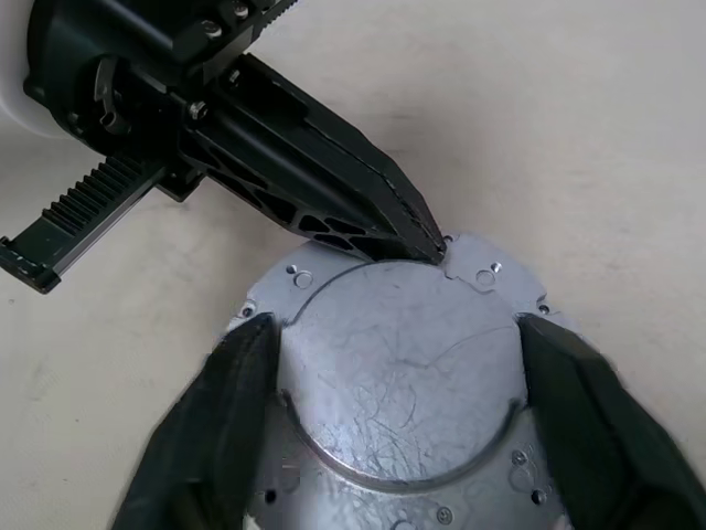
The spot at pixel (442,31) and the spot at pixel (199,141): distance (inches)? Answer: around 7.4 inches
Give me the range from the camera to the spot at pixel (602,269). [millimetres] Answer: around 157 millimetres
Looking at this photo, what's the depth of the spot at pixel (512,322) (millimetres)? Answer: around 100 millimetres
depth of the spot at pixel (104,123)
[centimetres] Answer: around 10.8 centimetres
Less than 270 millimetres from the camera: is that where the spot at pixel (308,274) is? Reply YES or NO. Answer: YES
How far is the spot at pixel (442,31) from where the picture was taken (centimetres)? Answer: around 23.8 centimetres
